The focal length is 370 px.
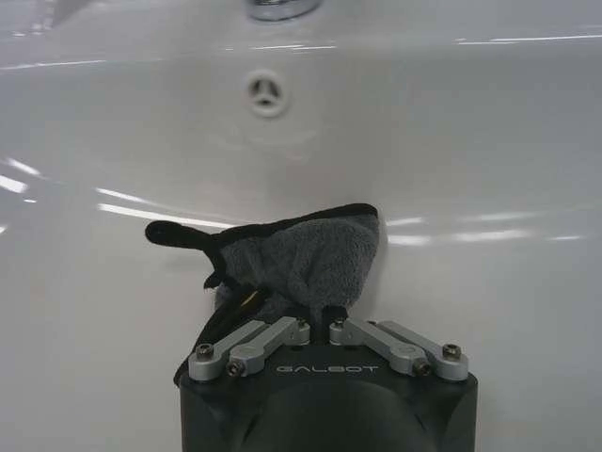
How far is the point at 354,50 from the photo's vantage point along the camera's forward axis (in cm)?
20.2

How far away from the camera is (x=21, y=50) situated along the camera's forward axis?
0.26 metres

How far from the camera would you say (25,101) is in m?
0.27

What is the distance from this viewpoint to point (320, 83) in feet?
0.70

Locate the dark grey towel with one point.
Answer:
(301, 260)

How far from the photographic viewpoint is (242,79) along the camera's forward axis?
0.739ft

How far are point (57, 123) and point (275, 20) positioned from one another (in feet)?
0.60

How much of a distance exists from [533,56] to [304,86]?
121mm

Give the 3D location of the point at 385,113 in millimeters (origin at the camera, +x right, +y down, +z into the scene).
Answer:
(53, -69, 214)

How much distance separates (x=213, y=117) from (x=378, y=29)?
0.380 ft

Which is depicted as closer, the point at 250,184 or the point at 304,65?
the point at 304,65

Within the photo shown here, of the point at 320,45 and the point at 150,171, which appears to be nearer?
the point at 320,45

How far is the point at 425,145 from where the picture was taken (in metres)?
0.22

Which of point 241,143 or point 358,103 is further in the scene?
point 241,143

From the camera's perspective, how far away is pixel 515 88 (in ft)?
0.63

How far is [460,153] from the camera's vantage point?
0.22 m

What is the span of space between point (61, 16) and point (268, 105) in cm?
18.8

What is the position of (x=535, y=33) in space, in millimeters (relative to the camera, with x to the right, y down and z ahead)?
(121, -99, 181)
